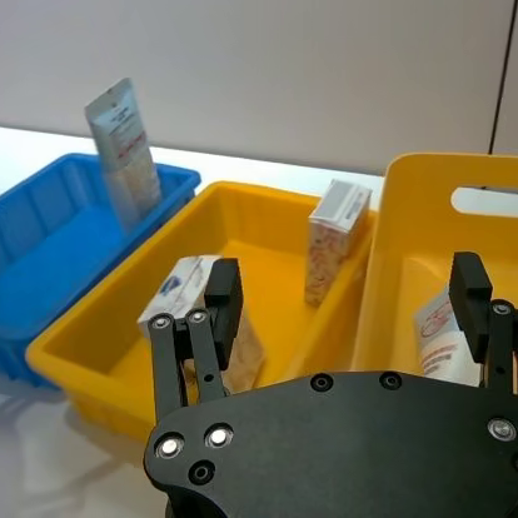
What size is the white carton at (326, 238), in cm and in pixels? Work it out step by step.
True size ≈ 9.5 cm
Edge pixels: (305, 285), (353, 184)
Size in the image = √((353 - 305)² + (285 - 184)²) = 112 px
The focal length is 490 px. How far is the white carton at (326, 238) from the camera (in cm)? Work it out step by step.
Distance from the camera = focal length × true size / size in the image = 490 × 9.5 / 112 = 41.6 cm
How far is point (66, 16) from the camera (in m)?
0.648
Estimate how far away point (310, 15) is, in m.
0.555
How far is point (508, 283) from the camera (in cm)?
46.4
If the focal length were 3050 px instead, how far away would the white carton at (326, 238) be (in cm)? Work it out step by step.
Distance from the camera = focal length × true size / size in the image = 3050 × 9.5 / 112 = 258.7 cm
